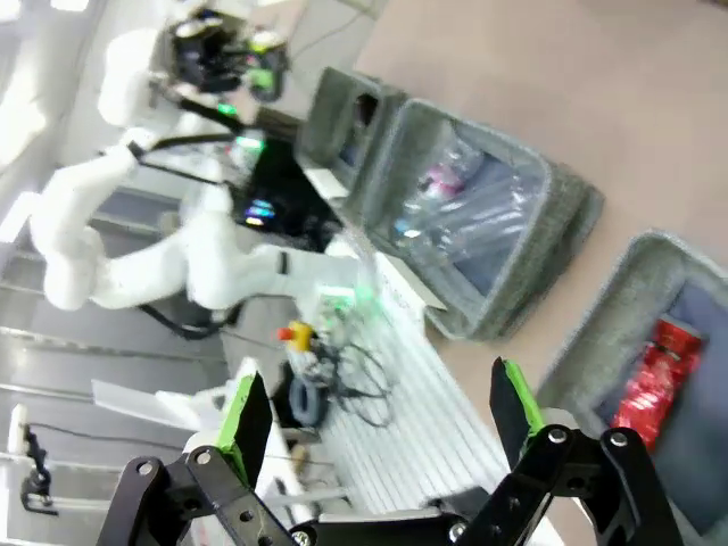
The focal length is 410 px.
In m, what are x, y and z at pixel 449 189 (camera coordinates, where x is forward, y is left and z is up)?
(0.555, -0.119, 0.126)

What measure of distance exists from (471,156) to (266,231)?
245.8cm

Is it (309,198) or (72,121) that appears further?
(72,121)

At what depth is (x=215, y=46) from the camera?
515mm

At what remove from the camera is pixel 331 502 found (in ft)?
2.975

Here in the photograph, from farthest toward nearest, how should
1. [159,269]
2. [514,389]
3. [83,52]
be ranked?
[83,52], [159,269], [514,389]

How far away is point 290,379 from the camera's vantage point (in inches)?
55.24

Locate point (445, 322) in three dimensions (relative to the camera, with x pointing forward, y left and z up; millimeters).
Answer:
(489, -97, -50)

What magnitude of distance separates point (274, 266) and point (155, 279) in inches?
10.57

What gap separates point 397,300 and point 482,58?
1.359 ft

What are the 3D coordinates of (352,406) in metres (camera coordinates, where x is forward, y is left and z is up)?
(0.946, 0.028, -0.296)

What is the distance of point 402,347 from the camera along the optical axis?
844mm

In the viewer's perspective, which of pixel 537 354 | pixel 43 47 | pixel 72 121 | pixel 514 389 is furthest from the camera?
pixel 72 121

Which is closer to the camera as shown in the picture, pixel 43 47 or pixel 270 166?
pixel 270 166

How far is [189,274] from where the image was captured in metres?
0.821

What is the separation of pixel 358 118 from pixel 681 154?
59.1 cm

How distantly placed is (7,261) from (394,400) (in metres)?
4.224

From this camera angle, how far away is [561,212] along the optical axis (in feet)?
1.261

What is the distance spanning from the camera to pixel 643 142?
14.42 inches

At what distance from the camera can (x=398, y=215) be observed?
65.6 centimetres

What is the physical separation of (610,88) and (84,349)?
4.047 metres

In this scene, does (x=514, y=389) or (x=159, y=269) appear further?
(x=159, y=269)

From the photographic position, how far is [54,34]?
2504 mm
